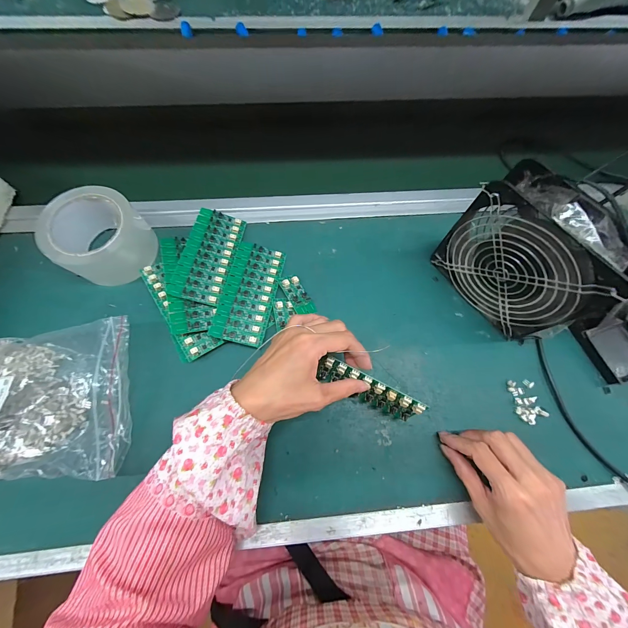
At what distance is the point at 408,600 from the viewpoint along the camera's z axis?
0.339 metres

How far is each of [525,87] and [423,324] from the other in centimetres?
50.5

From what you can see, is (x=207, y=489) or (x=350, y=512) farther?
(x=350, y=512)

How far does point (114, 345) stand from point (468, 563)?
22.45 inches

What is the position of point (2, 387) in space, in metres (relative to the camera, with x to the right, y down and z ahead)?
(-0.312, 0.074, 0.280)

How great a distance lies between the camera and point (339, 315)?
1.198ft

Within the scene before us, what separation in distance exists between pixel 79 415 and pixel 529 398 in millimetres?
515

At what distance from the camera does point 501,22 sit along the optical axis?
598 mm

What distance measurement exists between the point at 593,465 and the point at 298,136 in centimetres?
81.4

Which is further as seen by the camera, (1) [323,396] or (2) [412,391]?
(2) [412,391]

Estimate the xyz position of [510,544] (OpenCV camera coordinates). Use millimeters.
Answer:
(169, 198, 240)

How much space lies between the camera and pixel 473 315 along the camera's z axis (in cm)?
36.7

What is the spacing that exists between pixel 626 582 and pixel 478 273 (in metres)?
1.397

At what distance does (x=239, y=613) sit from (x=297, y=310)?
397 millimetres

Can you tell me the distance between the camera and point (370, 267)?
1.275 feet

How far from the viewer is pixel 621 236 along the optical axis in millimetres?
244

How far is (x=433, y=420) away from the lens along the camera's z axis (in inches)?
12.72

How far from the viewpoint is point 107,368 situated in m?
0.288

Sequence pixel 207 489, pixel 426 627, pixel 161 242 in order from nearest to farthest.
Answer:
1. pixel 207 489
2. pixel 426 627
3. pixel 161 242

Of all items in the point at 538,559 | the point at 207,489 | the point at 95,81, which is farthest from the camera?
the point at 95,81

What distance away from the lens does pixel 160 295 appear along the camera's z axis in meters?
0.345

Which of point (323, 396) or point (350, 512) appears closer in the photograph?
point (323, 396)

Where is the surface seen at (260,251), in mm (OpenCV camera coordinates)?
(-73, -84, 380)
